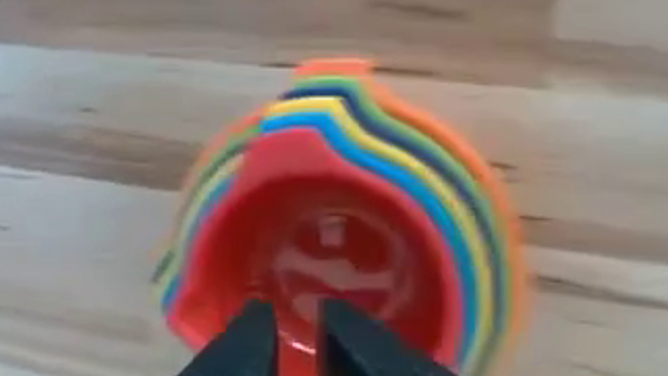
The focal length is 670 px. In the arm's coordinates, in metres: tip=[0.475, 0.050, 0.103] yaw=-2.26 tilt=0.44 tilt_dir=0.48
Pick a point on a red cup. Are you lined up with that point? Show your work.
Red cup: at (326, 271)
Where the gripper would land: (364, 260)
Error right in the picture: about -0.008 m
Error up in the picture: about -0.004 m
Picture right, in the arm's axes = (cos(yaw), sin(yaw)) = (cos(-2.26), sin(-2.26)) = (-0.636, -0.772)
Picture up, in the arm's axes = (-sin(yaw), cos(yaw)) = (0.772, -0.636)
Move = error right * picture right + error up * picture up = -0.008 * (-0.636, -0.772) + (-0.004) * (0.772, -0.636) = (0.002, 0.009) m
Target = tip + move = (0.475, 0.050) + (0.002, 0.009) = (0.477, 0.059) m
Length of the move = sqrt(0.002^2 + 0.009^2) = 0.009 m
Lined up (within 0.02 m)? 0.009 < 0.02, so yes
